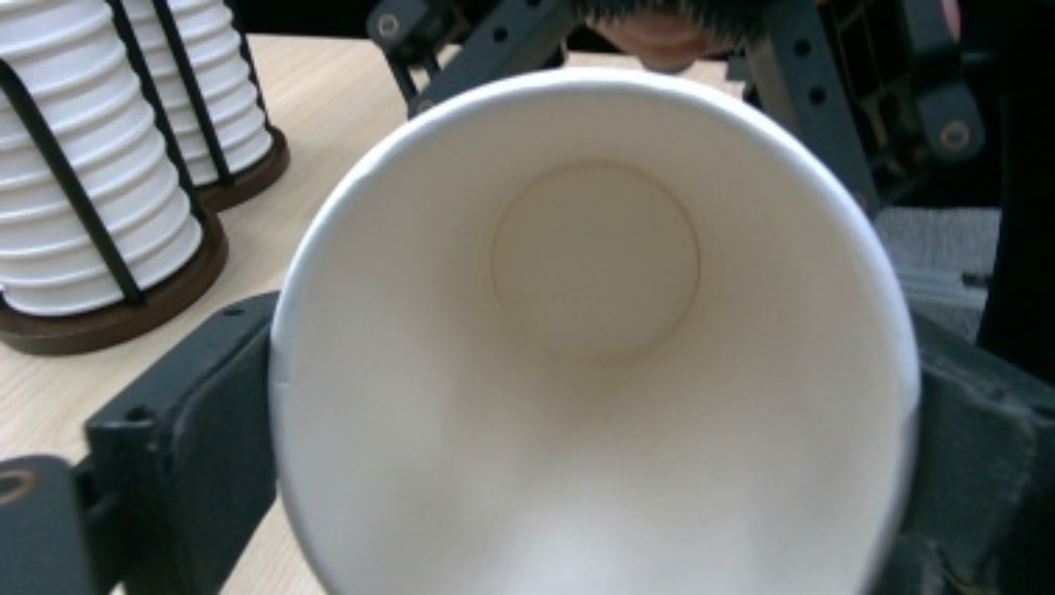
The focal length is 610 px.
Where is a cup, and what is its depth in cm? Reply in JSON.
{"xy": [595, 344], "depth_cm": 14.9}
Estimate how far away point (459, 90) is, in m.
0.134
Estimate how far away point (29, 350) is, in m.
0.256
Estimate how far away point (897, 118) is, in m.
0.120
